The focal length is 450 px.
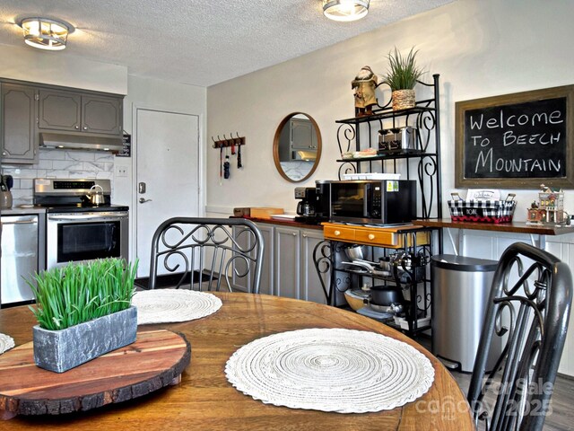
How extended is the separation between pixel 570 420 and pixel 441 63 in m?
2.33

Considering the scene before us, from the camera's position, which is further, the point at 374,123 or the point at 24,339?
the point at 374,123

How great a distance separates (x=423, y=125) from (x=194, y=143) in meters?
3.27

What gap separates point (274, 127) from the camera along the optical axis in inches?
187

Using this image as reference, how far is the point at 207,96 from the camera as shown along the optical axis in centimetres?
582

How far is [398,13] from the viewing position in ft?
10.9

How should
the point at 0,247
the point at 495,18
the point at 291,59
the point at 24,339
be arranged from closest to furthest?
the point at 24,339 < the point at 495,18 < the point at 0,247 < the point at 291,59

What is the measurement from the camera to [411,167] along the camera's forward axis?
3.44 metres

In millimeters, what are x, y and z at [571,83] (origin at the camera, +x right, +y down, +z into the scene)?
(1611, -749, 2566)

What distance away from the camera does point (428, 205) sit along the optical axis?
3334mm

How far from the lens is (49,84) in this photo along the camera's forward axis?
4426 millimetres

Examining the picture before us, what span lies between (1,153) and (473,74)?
4.08 m

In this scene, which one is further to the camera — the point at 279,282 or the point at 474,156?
the point at 279,282

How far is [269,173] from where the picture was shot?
486cm

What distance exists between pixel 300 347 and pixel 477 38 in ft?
9.11

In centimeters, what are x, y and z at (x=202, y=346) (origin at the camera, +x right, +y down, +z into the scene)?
(-19, 29, 102)

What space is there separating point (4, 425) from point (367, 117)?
3199 millimetres

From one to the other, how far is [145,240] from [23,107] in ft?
6.17

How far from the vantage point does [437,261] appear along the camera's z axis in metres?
2.76

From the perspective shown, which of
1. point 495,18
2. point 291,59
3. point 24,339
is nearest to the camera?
point 24,339

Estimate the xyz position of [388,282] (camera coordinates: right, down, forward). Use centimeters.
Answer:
(81, 53, 361)

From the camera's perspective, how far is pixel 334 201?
11.3ft

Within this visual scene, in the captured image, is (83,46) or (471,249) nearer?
(471,249)
